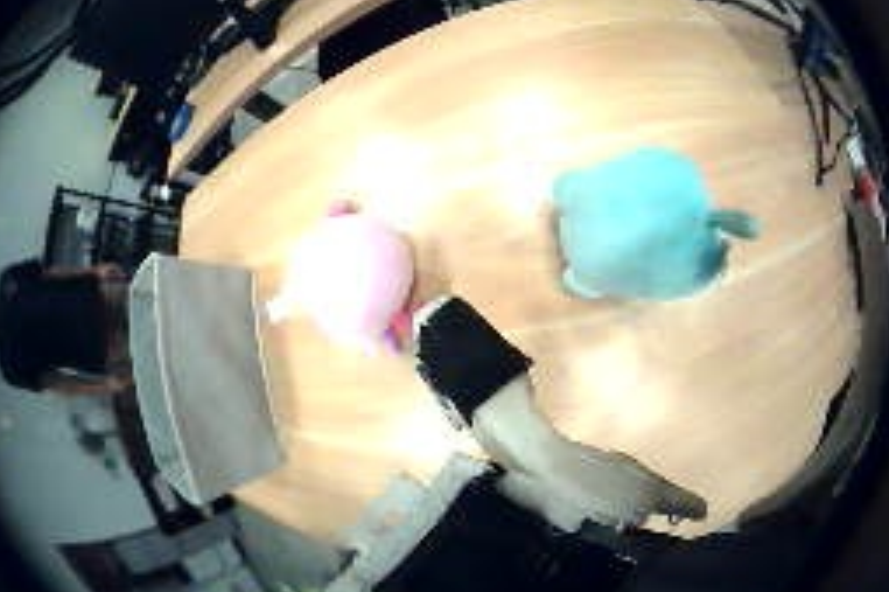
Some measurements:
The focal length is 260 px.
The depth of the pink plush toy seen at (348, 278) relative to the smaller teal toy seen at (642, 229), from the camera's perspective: farther.
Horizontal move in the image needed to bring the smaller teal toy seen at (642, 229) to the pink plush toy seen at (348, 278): left.
